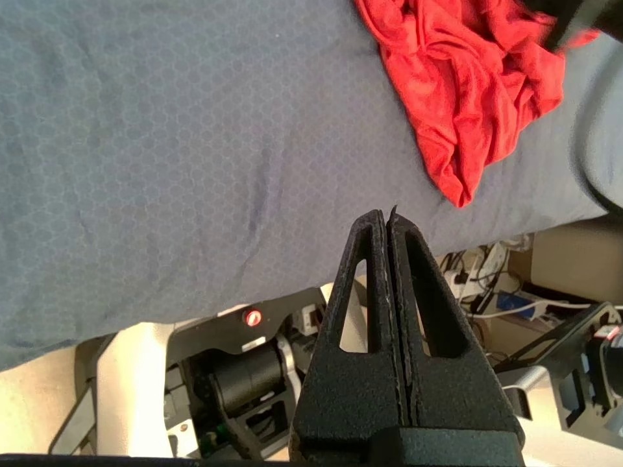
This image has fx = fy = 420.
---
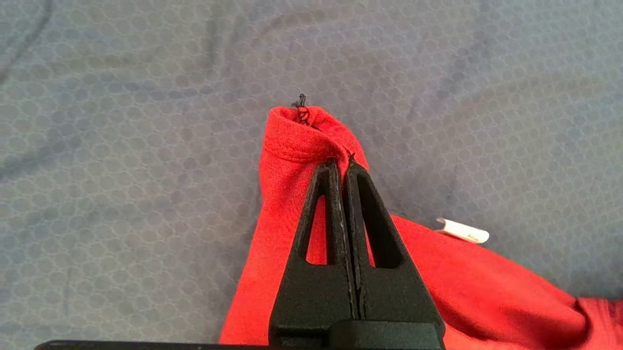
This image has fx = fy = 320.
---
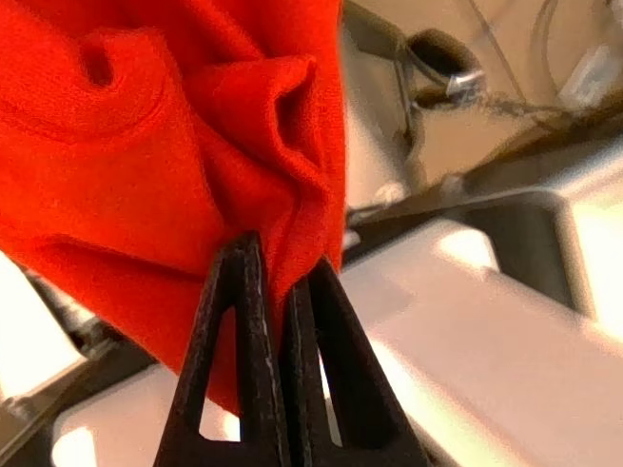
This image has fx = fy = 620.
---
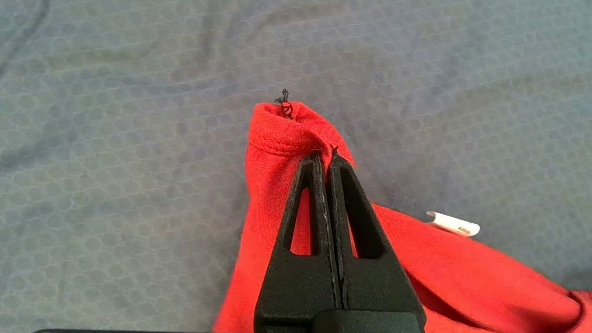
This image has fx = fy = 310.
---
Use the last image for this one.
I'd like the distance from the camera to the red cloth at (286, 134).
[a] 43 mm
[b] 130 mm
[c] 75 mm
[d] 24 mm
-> [b] 130 mm
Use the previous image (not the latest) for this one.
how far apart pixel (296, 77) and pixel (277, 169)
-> 19 mm
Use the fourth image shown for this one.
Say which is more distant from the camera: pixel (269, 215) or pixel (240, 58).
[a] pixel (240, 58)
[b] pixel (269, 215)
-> [a] pixel (240, 58)
